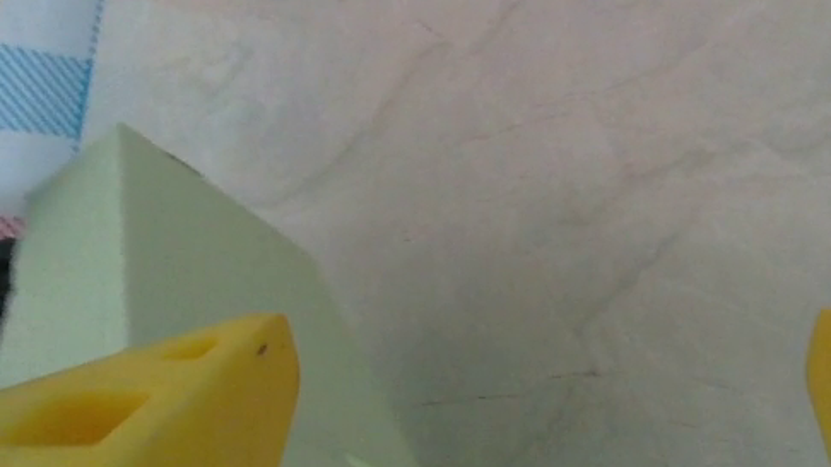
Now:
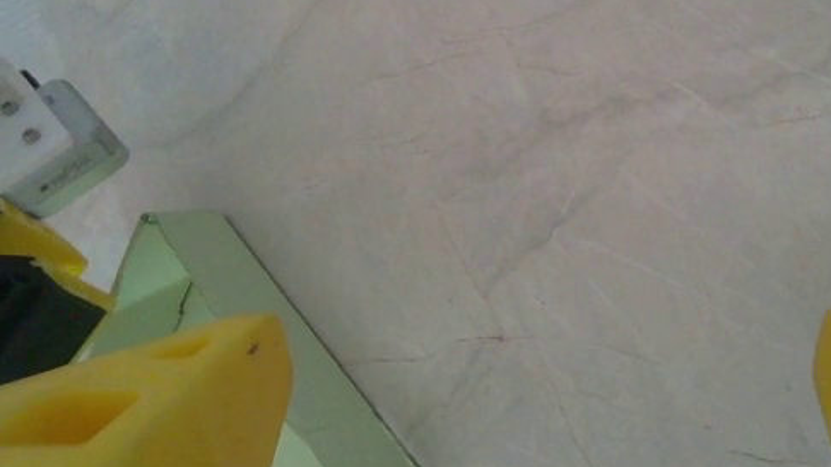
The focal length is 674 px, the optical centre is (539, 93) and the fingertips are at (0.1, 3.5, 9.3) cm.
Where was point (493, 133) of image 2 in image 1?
[582, 186]
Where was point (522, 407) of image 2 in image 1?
[616, 439]
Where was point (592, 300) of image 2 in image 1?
[679, 336]
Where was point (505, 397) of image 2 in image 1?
[599, 429]
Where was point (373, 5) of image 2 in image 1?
[466, 74]
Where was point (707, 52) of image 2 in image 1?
[774, 109]
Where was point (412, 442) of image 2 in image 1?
out of view
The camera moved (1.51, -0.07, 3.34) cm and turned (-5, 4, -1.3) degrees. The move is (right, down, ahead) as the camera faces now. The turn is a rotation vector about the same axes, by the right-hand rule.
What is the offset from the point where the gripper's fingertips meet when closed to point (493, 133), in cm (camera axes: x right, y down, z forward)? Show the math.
Same point in image 1: (582, 186)
Lens distortion: small
Corrected for the turn = (582, 186) rotated by (5, -4, 1.3) degrees = (533, 127)
Shift in x = 533 - 493 = 40 px
Pixels from centre = 533 - 539 = -6 px
Depth = (focal length * move right - pixels from centre * move ahead) / shift = (674 * 1.51 - (-6) * 3.34) / 40 = (1017.74 - (-20.04)) / 40 = 1037.78 / 40 = 25.9 cm
Right of the camera = (x - centre x) * depth / focal length = (493 - 539) * 25.9 / 674 = -1.8 cm
Down from the camera = (y - centre y) * depth / focal length = (133 - 93) * 25.9 / 674 = 1.5 cm
From the fingertips = (right, down, depth) - fingertips = (-1.8, 1.5, 25.9) - (0.1, 3.5, 9.3) = (-1.9, -2.0, 16.6) cm
Is that point where the fingertips would close? no
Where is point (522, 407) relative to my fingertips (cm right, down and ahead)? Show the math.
Same point in image 1: (616, 439)
Lens distortion: small
Corrected for the turn = (616, 439) rotated by (5, -4, 1.3) degrees = (560, 367)
Shift in y = 367 - 407 = -40 px
Pixels from centre = 367 - 93 = 274 px
Depth = (focal length * move down - pixels from centre * move ahead) / shift = (674 * (-0.07) - 274 * 3.34) / (-40) = (-47.18 - 915.16) / (-40) = -962.34 / (-40) = 24.1 cm
Right of the camera = (x - centre x) * depth / focal length = (522 - 539) * 24.1 / 674 = -0.6 cm
Down from the camera = (y - centre y) * depth / focal length = (407 - 93) * 24.1 / 674 = 11.2 cm
From the fingertips = (right, down, depth) - fingertips = (-0.6, 11.2, 24.1) - (0.1, 3.5, 9.3) = (-0.7, 7.7, 14.8) cm
Is that point where the fingertips would close? no
